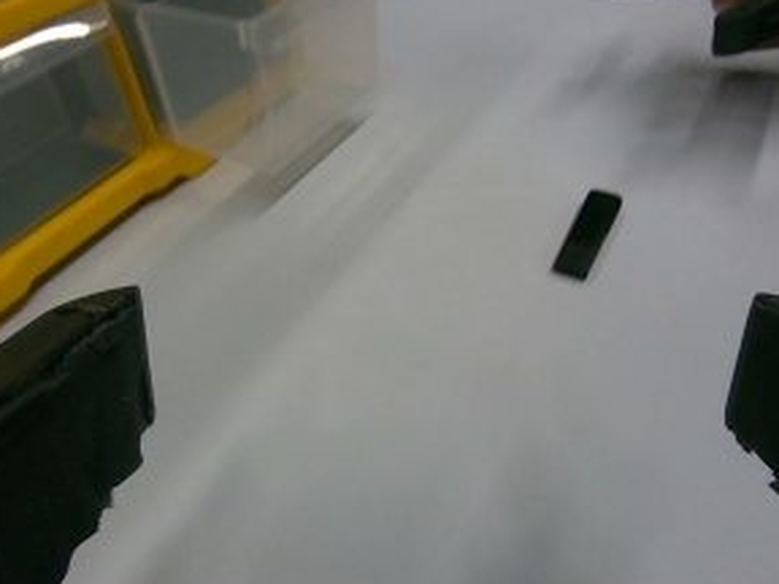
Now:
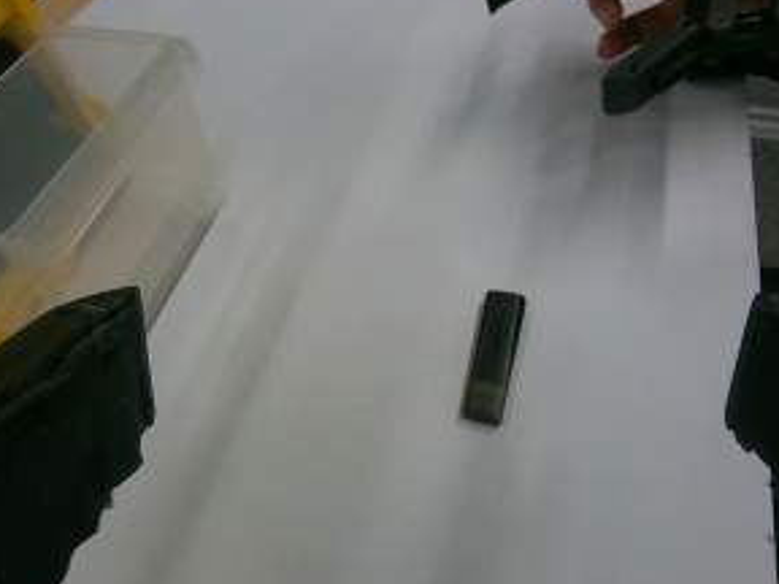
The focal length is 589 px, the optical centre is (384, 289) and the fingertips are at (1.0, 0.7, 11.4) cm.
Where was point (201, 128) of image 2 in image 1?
[376, 32]
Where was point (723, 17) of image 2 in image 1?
out of view
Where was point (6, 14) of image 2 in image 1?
out of view
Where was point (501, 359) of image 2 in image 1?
[596, 231]
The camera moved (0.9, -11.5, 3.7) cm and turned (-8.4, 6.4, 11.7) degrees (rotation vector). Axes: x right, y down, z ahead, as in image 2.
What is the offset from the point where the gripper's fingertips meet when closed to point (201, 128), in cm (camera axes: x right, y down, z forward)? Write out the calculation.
Match in image 1: (376, 32)
Lens distortion: small
Corrected for the turn = (376, 32) rotated by (8.4, -6.4, -11.7) degrees = (240, -68)
Shift in y = -68 - 128 = -196 px
Pixels from centre = -68 - 289 = -357 px
Depth = (focal length · move down - pixels from centre · move ahead) / shift = (589 · (-11.5) - (-357) · 3.7) / (-196) = (-6773.5 - (-1320.9)) / (-196) = -5452.6 / (-196) = 27.8 cm
Right of the camera = (x - centre x) · depth / focal length = (201 - 384) · 27.8 / 589 = -8.6 cm
Down from the camera = (y - centre y) · depth / focal length = (128 - 289) · 27.8 / 589 = -7.6 cm
Offset = (right, down, depth) - fingertips = (-8.6, -7.6, 27.8) - (1.0, 0.7, 11.4) = (-9.6, -8.3, 16.4) cm
Would the fingertips close on that exact spot? no
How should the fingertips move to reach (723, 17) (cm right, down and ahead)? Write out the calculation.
Match in image 1: out of view, so can't triangulate
Estimated depth ≈ 22.8 cm
Right of the camera ≈ 13.3 cm
Down from the camera ≈ -10.7 cm
Offset = (right, down, depth) - fingertips = (13.3, -10.7, 22.8) - (1.0, 0.7, 11.4) = (12.3, -11.4, 11.4) cm
Would the fingertips close on that exact spot? no
